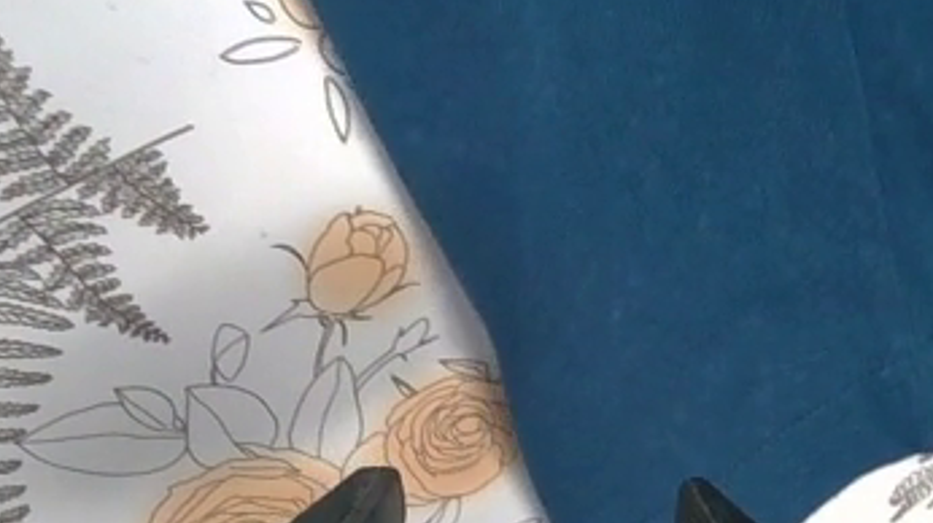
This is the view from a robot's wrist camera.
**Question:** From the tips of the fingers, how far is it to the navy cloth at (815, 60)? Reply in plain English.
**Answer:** The gap from the gripper tips to the navy cloth at (815, 60) is around 9.2 centimetres.

